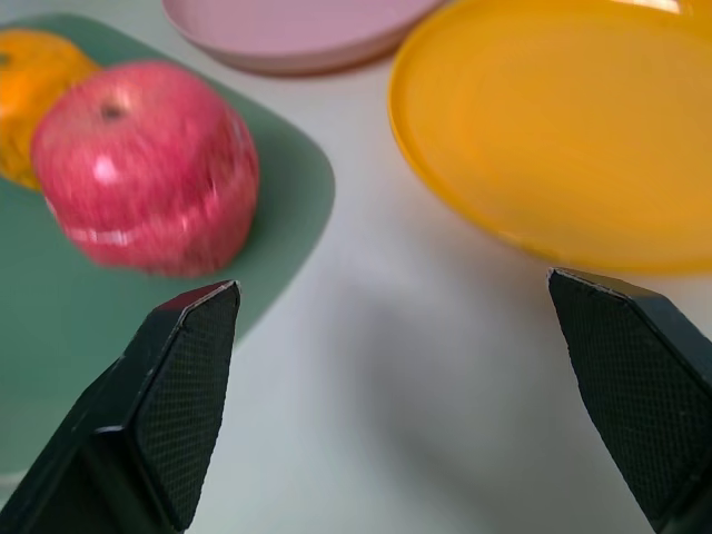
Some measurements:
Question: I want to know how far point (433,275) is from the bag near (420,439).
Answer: not found

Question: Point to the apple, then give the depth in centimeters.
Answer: (145,168), 13.8cm

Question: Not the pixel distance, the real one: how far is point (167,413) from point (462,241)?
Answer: 14.6cm

